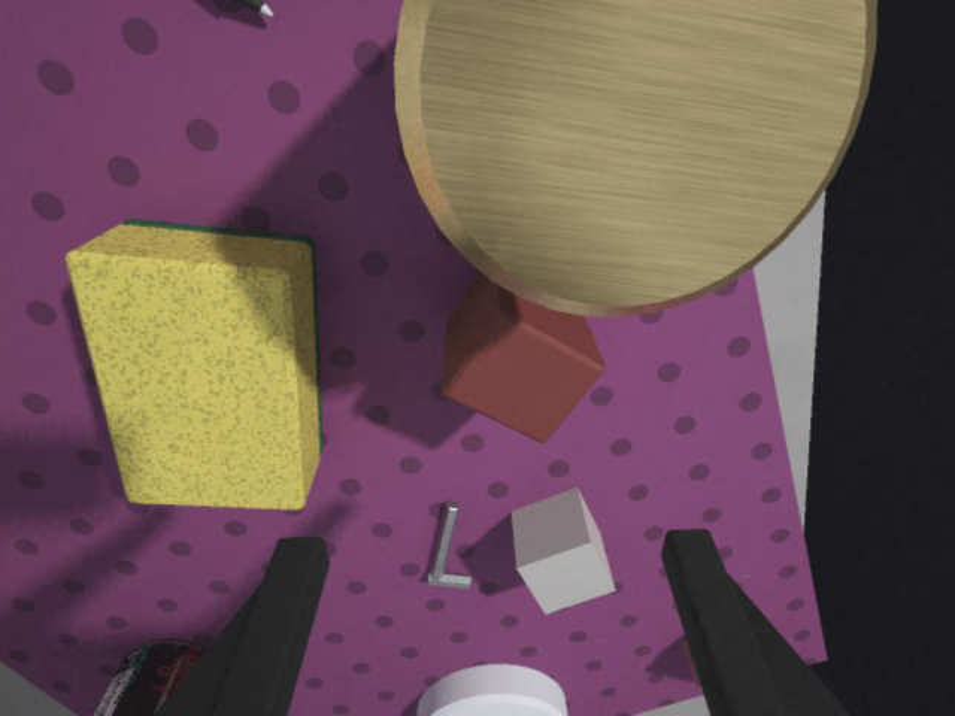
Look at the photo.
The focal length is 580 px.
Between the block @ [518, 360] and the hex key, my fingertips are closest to the block.
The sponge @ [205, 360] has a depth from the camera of 183 mm.
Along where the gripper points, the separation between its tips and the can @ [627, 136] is 16 mm.
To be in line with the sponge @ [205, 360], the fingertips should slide 91 mm left.
